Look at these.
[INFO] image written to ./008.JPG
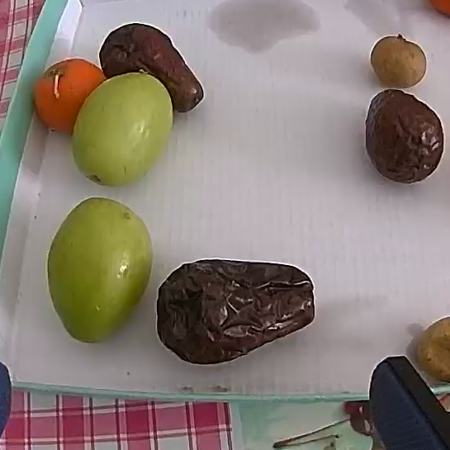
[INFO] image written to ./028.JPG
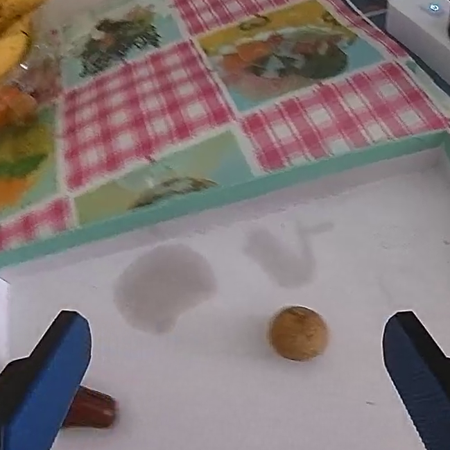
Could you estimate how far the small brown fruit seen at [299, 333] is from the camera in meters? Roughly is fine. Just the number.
0.18
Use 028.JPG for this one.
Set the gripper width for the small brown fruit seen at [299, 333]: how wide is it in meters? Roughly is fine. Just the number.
0.03
